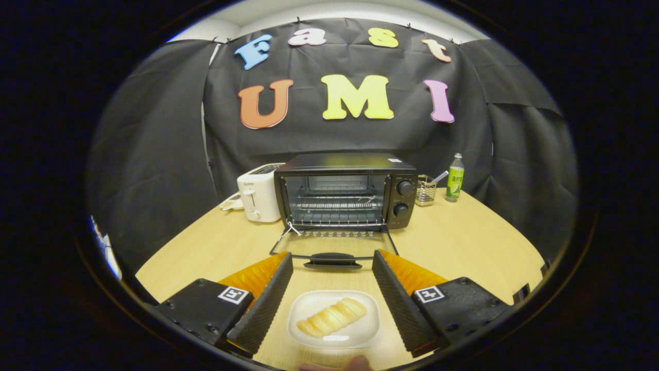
The distance between the lens and the bench at (x=463, y=242) is 30 cm.
Comparing the white plate at (x=309, y=306) with the toaster oven at (x=345, y=190), the nearer to the camera is the white plate.
The distance of the toaster oven at (x=345, y=190) from the point at (x=263, y=113) is about 60 cm.
The point at (x=263, y=113) lies at roughly 69 cm from the camera.
Seen from the camera, the point at (x=270, y=255) lies at a depth of 32 cm.
Relative to the camera, the point at (x=302, y=225) sits at a depth of 40 cm.
The distance from the camera to the point at (x=209, y=250) comes out to 31 cm.
